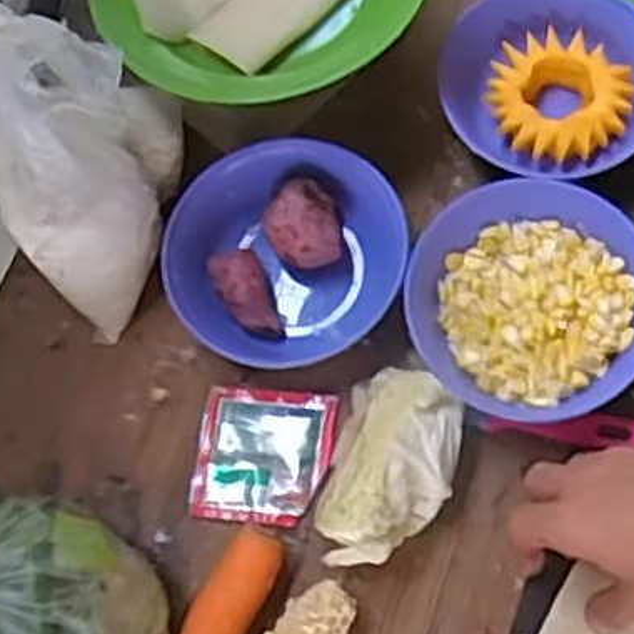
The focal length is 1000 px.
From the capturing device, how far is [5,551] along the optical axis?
539 millimetres

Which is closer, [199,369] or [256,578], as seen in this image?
[256,578]

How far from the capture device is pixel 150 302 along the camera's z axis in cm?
68.3

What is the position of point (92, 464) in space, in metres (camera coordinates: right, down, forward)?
(-0.140, 0.091, 0.662)

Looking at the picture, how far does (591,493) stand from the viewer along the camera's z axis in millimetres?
498

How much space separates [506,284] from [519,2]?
0.206m

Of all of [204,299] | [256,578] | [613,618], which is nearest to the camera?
[613,618]

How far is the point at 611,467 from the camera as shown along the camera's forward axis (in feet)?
1.662

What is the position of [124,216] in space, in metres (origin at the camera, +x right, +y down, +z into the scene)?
(-0.117, -0.063, 0.626)

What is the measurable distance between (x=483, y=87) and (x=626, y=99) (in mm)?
97

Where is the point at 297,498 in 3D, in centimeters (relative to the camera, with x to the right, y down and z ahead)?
(-1.0, 10.7, 62.2)

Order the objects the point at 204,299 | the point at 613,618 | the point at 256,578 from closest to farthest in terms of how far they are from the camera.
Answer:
the point at 613,618 → the point at 256,578 → the point at 204,299

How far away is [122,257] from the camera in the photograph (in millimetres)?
647

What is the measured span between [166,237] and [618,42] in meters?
0.333

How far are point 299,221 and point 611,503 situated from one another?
0.862 feet

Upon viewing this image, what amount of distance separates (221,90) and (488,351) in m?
0.226

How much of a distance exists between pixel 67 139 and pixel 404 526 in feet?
0.950

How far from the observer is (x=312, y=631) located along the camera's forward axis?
56.1cm

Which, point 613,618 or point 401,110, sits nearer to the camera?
point 613,618

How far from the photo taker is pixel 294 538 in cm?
62.0

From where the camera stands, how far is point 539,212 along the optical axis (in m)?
0.629

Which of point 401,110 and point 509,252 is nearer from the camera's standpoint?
point 509,252

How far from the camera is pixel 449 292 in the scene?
2.086 ft
